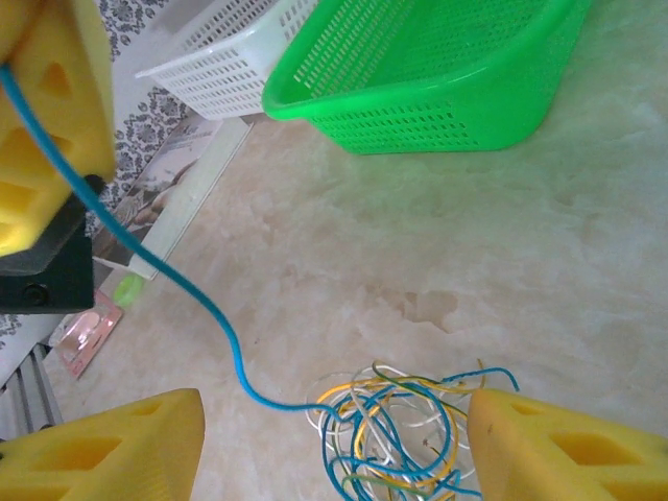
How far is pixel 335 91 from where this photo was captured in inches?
16.66

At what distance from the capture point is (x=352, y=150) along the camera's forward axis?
396 millimetres

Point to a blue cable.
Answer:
(172, 277)

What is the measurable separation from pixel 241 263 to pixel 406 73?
10.48 inches

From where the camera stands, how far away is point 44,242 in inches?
3.48

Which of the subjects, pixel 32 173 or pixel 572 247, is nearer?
pixel 32 173

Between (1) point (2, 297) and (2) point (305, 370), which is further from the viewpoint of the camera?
(2) point (305, 370)

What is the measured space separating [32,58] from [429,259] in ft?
0.859

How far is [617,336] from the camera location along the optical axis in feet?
0.665

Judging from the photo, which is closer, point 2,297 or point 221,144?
point 2,297

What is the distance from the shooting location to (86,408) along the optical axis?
0.448 m

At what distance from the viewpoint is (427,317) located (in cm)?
26.9

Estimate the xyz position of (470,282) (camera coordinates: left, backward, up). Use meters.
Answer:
(-0.088, -0.266, -0.018)

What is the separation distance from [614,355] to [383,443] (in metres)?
0.130

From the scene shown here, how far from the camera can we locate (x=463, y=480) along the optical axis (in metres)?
0.207

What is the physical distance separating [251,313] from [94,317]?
0.938 feet

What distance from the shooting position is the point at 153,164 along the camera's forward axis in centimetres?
64.7

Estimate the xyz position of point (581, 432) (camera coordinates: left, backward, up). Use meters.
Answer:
(-0.043, -0.071, -0.031)
